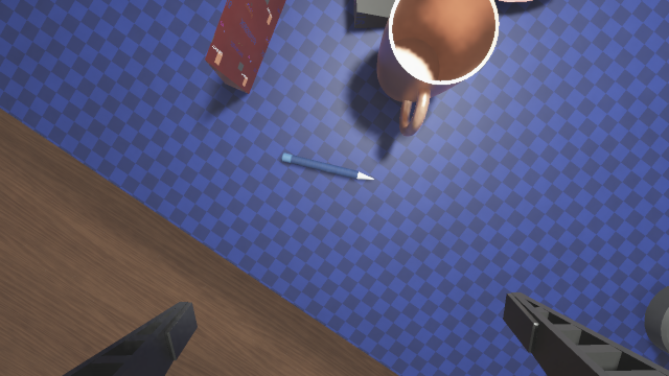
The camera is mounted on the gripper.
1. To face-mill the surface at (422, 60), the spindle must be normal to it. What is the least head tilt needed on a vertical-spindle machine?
0 degrees
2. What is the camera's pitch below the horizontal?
84 degrees
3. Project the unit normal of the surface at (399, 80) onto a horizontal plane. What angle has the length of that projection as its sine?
89 degrees
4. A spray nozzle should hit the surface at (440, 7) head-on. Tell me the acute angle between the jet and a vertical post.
88 degrees
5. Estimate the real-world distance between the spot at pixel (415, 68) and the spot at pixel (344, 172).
5.4 inches
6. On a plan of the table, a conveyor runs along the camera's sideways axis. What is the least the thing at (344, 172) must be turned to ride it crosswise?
75 degrees
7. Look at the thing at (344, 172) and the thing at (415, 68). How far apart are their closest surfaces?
2.4 inches
